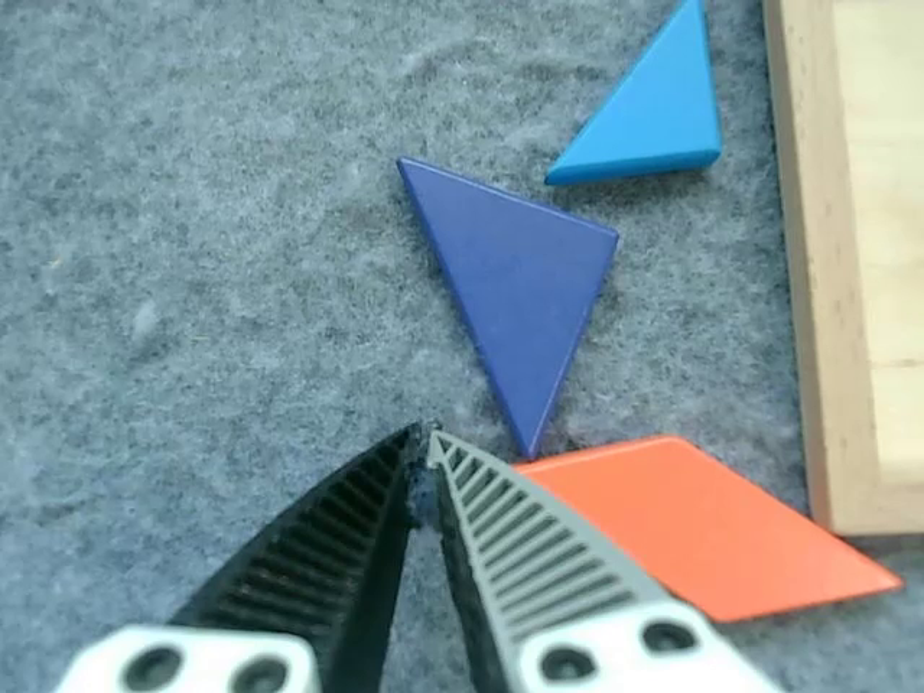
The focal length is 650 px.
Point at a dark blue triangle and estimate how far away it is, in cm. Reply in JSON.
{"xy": [513, 289], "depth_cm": 12.6}
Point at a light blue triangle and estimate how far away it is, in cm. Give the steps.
Location: (651, 117)
Opposite edges: (618, 87), (712, 161)
Size in the image = √((712 - 618)² + (161 - 87)²) = 120 px
Real size ≈ 2.3 cm
Depth = focal length × real size / size in the image = 650 × 2.3 / 120 = 12.5 cm
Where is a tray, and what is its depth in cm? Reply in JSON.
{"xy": [839, 260], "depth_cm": 12.2}
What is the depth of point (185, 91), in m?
0.145
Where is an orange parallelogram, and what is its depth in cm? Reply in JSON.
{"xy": [709, 527], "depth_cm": 11.9}
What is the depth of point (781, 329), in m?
0.131
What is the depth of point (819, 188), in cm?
12.4
